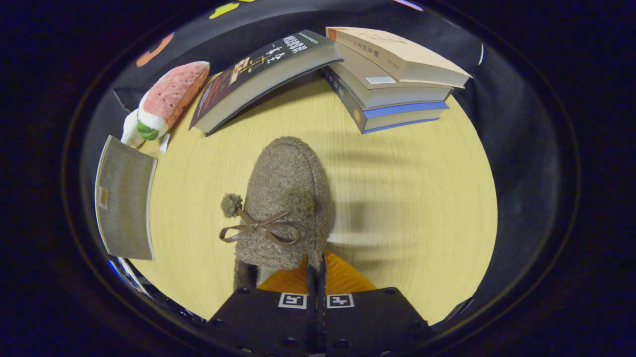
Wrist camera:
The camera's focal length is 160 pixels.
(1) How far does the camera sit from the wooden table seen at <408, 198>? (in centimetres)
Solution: approx. 17.2 centimetres
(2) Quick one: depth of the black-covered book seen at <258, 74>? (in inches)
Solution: approx. 5.7 inches
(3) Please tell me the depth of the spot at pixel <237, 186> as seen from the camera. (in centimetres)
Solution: approx. 18.5 centimetres
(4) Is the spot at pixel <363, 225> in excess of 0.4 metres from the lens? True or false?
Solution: false
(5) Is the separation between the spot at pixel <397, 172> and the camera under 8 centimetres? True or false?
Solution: false
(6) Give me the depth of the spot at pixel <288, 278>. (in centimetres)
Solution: approx. 8.8 centimetres
